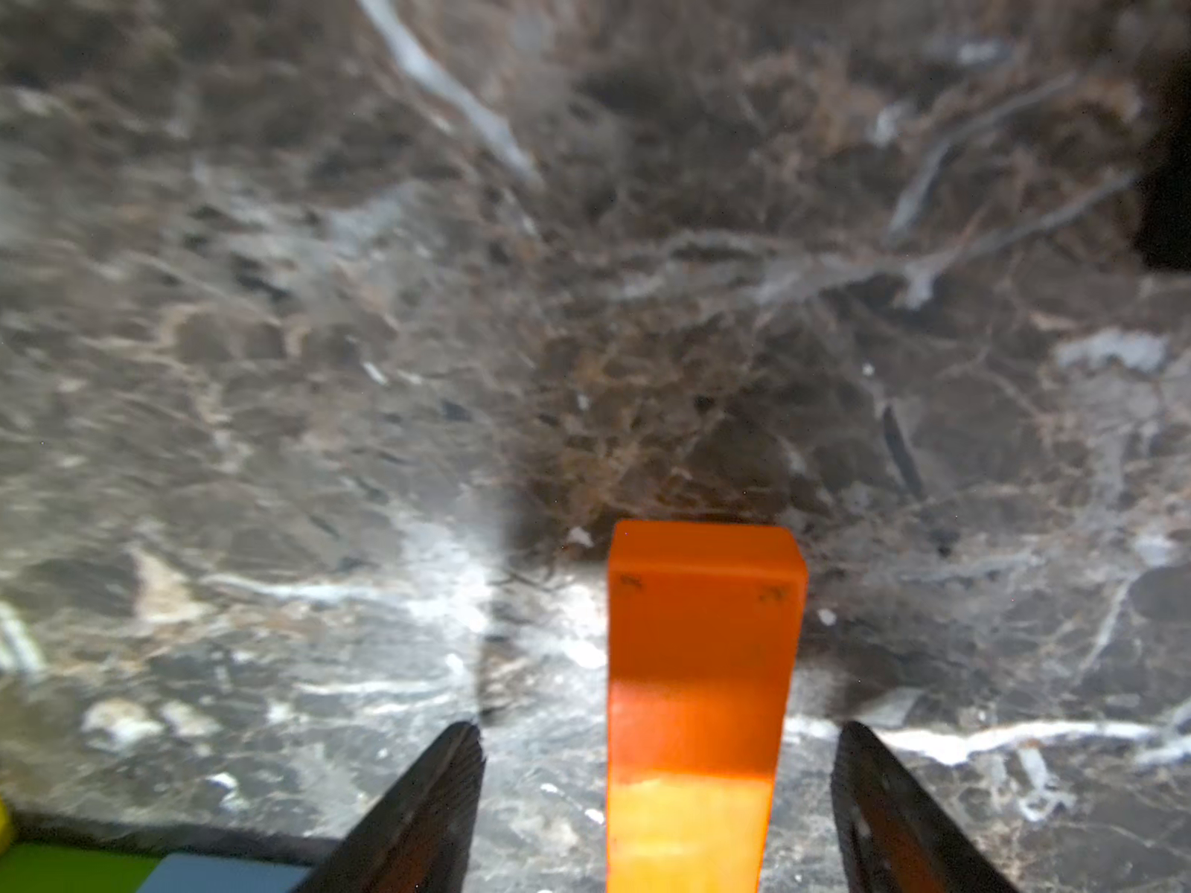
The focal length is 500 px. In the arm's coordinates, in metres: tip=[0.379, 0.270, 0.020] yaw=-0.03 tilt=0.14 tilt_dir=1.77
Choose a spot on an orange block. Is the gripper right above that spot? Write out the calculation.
Orange block: pixel (701, 679)
Where the gripper would land: (655, 741)
Gap right in the picture ≈ 0.007 m
Gap up in the picture ≈ 0.022 m
Picture right, in the arm's axes = (cos(yaw), sin(yaw)) = (cos(-0.03), sin(-0.03)) = (1.000, -0.030)
Picture up, in the arm's axes = (-sin(yaw), cos(yaw)) = (0.030, 1.000)
Move = gap right × picture right + gap up × picture up = 0.007 × (1.000, -0.030) + 0.022 × (0.030, 1.000) = (0.008, 0.022) m
New position = tip + move = (0.379, 0.270) + (0.008, 0.022) = (0.387, 0.292) m
Length of the move = √(0.008² + 0.022²) = 0.023 m
Lined up (within 0.02 m)? 0.023 ≥ 0.02, so no
